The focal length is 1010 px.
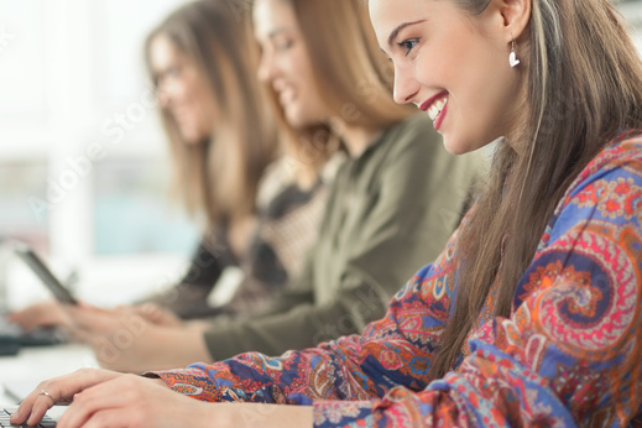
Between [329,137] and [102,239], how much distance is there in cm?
163

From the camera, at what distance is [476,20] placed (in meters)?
1.07

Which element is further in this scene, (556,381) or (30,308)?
(30,308)

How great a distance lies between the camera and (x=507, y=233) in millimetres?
1064

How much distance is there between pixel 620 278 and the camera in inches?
34.7

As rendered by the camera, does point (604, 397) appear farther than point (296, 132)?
No

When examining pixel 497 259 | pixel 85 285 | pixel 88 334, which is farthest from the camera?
pixel 85 285

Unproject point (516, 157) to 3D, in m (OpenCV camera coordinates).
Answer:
(0.21, -0.06, 1.13)

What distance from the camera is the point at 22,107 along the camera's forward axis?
327cm

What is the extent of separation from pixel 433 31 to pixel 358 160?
0.77m

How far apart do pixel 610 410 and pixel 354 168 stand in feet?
3.25

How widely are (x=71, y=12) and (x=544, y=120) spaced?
2.51 meters

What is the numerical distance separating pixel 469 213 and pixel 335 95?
619mm

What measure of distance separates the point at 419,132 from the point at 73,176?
1.90m

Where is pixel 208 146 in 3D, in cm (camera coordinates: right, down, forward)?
(-28, -17, 246)

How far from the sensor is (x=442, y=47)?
108 cm

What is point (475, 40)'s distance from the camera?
1.07 m

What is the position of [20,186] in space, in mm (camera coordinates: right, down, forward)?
(-1010, -91, 3312)

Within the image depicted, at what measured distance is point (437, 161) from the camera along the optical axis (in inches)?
66.0

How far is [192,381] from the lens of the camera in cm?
107

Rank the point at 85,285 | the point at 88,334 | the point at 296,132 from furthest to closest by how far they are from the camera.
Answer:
the point at 85,285 > the point at 296,132 > the point at 88,334

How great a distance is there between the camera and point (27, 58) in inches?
128
